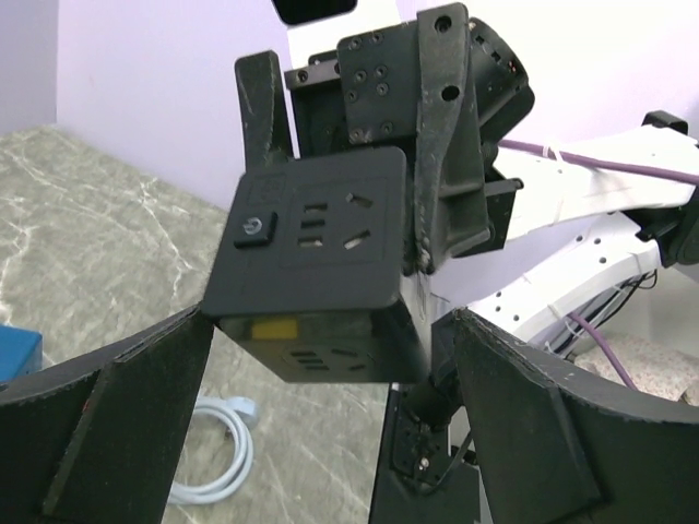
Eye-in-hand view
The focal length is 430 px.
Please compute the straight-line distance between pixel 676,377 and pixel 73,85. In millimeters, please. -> 1130 mm
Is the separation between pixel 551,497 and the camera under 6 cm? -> no
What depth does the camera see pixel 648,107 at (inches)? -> 22.0 in
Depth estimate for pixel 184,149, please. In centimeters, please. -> 74.9 cm
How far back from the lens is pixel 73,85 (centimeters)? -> 73.7 cm
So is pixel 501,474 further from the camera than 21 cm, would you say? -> no
